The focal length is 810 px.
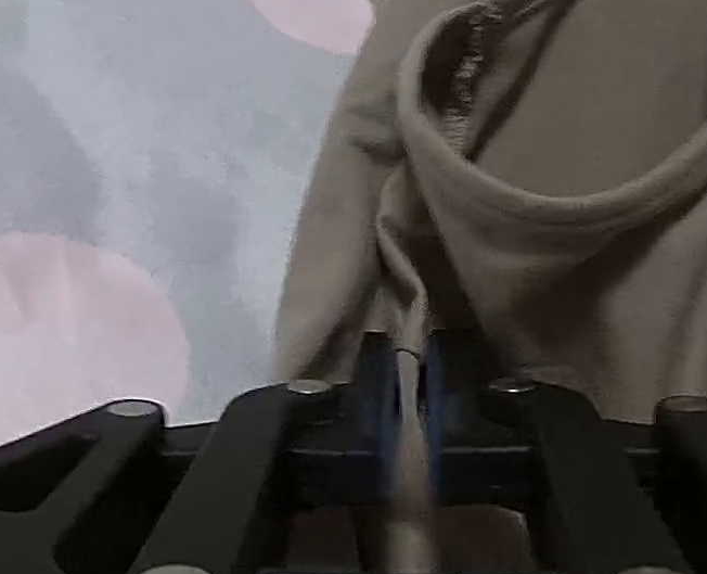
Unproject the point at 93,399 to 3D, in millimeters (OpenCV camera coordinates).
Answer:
(-59, 27, 180)

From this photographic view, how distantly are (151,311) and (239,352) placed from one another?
2.4 centimetres

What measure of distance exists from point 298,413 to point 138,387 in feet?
0.304

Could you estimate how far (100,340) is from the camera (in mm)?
191

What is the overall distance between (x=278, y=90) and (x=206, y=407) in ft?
0.388

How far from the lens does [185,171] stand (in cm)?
23.1

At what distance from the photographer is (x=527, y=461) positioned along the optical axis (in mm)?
99

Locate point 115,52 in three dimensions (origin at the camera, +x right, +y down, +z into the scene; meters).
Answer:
(-0.080, -0.075, 0.255)

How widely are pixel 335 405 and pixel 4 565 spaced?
0.054m

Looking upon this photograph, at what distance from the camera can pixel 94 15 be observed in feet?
0.866

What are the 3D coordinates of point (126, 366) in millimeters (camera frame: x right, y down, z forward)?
(-54, 20, 189)

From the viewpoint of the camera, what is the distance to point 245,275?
21.6cm

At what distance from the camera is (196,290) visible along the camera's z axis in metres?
0.209

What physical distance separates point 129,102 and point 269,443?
0.177m

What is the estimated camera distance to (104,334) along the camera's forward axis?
7.57 inches

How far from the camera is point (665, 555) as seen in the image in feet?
0.219

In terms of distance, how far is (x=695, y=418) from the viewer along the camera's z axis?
93mm
